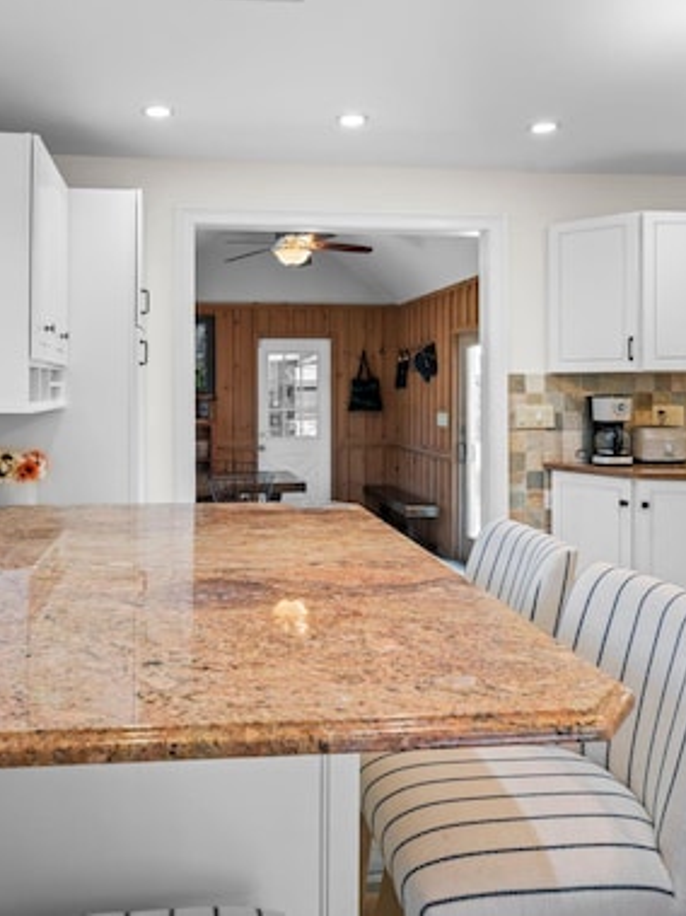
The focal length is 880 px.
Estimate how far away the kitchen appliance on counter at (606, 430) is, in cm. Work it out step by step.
Endpoints: (609, 394), (609, 465)
Real size ≈ 36.5 cm
Apparent size = 465 - 394 = 71 px
Distance from the camera = focal length · real size / apparent size = 880 · 36.5 / 71 = 452.4 cm
